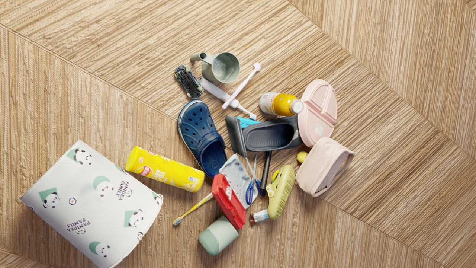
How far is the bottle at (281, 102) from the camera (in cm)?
101.7
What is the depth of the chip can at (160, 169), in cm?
96.6
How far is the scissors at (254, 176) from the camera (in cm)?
108.7
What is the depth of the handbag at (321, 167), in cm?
116.8
